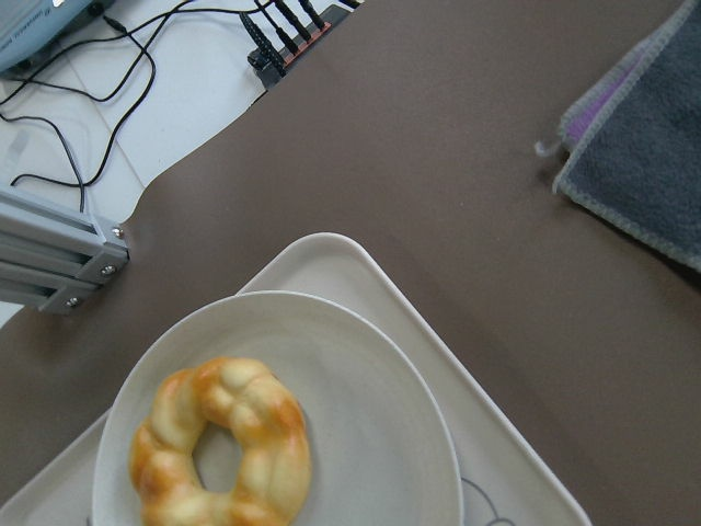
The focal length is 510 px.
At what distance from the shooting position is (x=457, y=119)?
0.28m

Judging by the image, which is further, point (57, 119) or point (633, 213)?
point (57, 119)

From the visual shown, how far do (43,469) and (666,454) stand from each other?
14.03 inches

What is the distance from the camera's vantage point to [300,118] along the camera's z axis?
32.3cm

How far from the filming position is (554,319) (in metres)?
0.24

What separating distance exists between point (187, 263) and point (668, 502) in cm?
28.5

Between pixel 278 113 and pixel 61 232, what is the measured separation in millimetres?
152

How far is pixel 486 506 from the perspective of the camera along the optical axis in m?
0.23

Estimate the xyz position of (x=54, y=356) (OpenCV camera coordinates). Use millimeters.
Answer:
(-209, 67, 356)

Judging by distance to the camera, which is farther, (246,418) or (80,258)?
(80,258)

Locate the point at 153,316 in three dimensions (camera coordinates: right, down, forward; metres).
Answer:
(-0.130, 0.036, 0.332)

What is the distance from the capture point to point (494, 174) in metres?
0.27

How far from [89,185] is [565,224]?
43.5 centimetres

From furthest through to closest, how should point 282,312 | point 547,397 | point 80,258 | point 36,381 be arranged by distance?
point 36,381, point 80,258, point 282,312, point 547,397

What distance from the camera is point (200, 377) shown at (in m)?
0.26

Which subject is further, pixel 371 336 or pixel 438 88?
pixel 438 88

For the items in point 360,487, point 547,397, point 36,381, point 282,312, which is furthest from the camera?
point 36,381

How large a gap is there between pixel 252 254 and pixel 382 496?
15.6cm

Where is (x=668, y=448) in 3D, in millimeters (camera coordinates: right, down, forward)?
(131, 78, 209)

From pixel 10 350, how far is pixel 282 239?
0.23 meters

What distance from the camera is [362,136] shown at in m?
0.30

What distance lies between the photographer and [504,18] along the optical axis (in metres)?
0.29

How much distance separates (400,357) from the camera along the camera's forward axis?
0.25 meters
